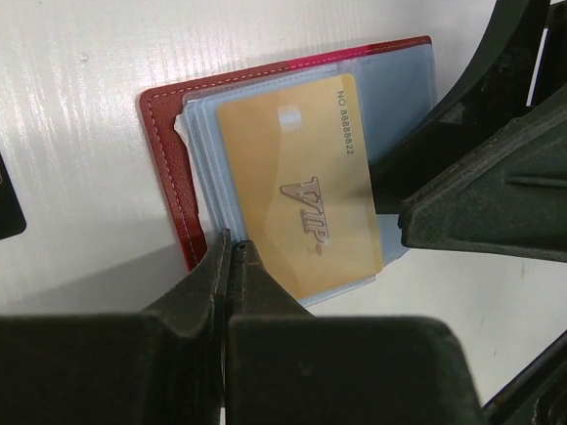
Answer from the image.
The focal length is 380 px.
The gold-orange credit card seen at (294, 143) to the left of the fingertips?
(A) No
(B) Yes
A
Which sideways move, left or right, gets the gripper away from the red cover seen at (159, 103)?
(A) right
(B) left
A
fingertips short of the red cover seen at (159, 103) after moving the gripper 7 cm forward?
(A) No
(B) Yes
A
